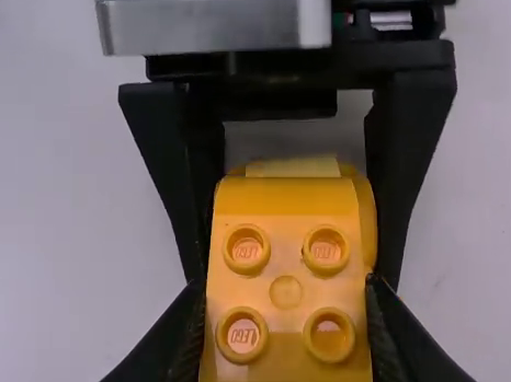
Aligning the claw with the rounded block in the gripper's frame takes 1 mm to the right and 10 mm up.
